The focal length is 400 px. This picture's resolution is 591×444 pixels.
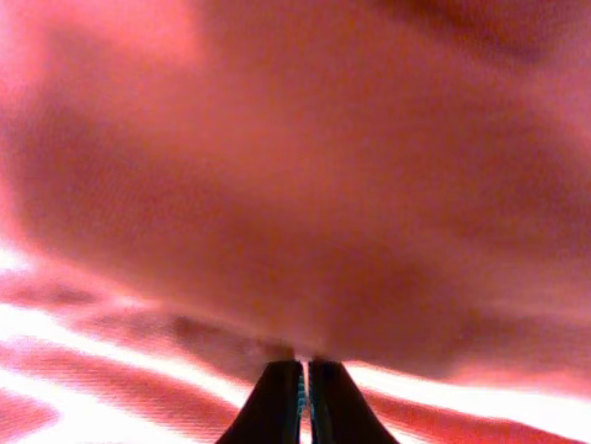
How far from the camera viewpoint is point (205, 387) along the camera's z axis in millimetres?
102

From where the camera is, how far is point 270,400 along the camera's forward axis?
0.07 meters

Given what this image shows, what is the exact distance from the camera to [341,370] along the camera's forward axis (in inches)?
3.07

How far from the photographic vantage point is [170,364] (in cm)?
9.9

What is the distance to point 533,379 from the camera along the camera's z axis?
0.10 meters

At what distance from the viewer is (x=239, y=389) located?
0.333ft

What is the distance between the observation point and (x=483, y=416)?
10.3 cm

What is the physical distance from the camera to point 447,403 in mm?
102
